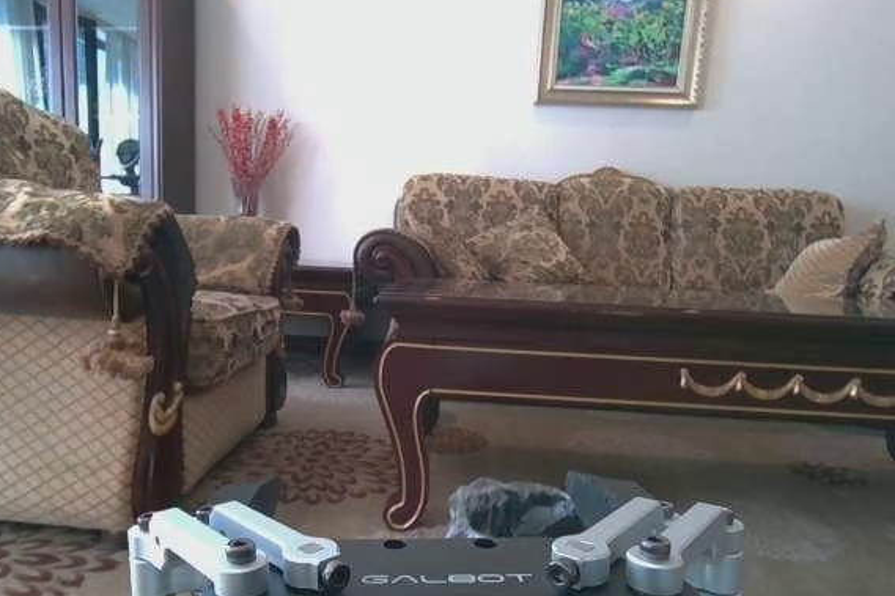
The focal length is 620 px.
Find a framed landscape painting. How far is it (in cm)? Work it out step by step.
Pixel: (623, 32)
Edge pixels: (543, 34), (705, 38)
Apparent size = √((705 - 543)² + (38 - 34)²) = 162 px
Actual size ≈ 76.6 cm
Distance from the camera = focal length · actual size / apparent size = 620 · 76.6 / 162 = 293.2 cm
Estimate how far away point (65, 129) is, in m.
1.797
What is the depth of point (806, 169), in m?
2.996
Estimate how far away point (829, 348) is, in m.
1.160
